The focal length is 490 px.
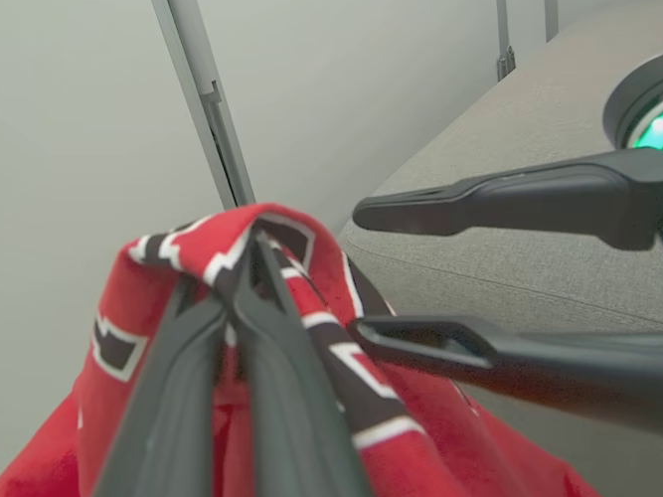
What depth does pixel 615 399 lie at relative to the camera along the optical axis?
0.100 m

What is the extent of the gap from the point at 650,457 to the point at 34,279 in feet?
2.014

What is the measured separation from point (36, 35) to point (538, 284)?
570mm

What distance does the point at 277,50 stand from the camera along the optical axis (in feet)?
2.622

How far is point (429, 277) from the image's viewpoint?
0.496 m

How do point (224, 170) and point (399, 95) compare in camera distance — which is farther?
point (399, 95)

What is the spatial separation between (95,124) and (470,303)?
0.473 metres

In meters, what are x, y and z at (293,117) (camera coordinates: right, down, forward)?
(-0.066, -0.236, 0.860)

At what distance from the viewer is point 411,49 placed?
113.4cm

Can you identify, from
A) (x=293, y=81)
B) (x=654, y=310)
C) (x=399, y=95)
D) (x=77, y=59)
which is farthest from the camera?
(x=399, y=95)

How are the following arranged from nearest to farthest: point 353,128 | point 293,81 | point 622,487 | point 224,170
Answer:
point 622,487 → point 224,170 → point 293,81 → point 353,128

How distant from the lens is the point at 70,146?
1.771 ft

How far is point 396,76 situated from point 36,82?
80.6cm

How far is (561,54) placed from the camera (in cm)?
86.8

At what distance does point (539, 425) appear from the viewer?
1.537ft

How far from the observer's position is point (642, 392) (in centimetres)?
9.7

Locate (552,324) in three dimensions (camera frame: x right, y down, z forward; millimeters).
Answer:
(174, 59, 428)

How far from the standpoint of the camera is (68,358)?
588 millimetres

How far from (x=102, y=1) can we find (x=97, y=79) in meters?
0.096

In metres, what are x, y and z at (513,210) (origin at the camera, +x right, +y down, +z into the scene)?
(0.051, -0.011, 0.148)

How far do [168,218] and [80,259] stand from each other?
14.4 cm

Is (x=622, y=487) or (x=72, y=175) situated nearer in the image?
(x=622, y=487)

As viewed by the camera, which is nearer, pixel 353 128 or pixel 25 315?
pixel 25 315
